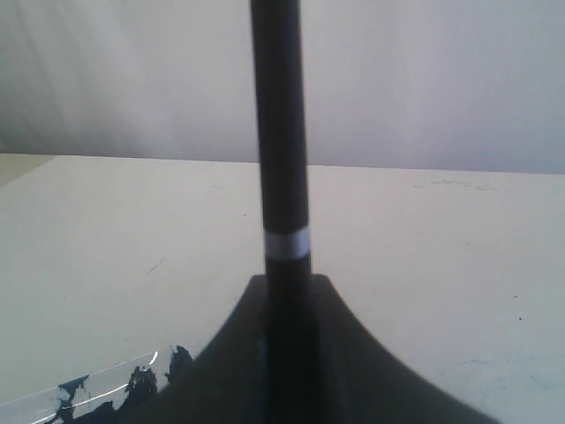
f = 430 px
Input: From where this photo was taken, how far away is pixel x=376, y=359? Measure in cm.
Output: 8.0 cm
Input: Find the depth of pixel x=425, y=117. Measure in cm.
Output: 58.5 cm
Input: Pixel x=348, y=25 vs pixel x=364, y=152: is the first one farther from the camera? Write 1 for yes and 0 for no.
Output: 0
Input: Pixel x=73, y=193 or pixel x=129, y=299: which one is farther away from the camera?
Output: pixel x=73, y=193
